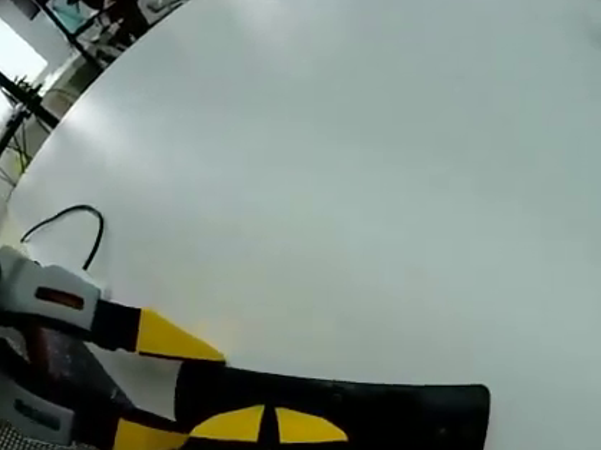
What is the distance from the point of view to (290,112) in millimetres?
236

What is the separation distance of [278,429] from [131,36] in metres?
2.454

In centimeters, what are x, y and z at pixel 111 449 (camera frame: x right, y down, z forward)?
(-8.2, 9.8, 8.6)

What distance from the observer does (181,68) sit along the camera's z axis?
1.238 feet

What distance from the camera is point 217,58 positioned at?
350mm

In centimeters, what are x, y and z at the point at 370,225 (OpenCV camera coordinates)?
(3.9, 0.0, 16.5)

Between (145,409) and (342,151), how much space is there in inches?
8.31

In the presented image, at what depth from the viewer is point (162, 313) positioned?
17.6cm

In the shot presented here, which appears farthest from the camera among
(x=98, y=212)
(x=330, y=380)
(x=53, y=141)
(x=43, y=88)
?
(x=43, y=88)

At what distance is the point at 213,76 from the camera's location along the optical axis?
32.1cm

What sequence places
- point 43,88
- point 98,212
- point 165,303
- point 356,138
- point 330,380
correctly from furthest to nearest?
point 43,88 → point 98,212 → point 356,138 → point 165,303 → point 330,380

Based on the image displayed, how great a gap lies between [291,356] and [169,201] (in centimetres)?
15.9

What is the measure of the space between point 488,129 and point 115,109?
493mm

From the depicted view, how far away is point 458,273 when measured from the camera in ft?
0.451

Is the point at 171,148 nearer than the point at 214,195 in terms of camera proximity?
No

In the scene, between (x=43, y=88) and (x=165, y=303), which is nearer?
(x=165, y=303)

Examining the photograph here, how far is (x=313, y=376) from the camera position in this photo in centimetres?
13.3

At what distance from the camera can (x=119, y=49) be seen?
1.543m

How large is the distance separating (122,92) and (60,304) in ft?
1.545

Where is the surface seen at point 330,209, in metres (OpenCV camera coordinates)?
(0.018, -0.009, 0.178)

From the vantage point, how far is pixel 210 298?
172 mm

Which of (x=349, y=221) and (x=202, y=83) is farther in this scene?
(x=202, y=83)

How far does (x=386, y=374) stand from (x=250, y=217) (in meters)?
0.125
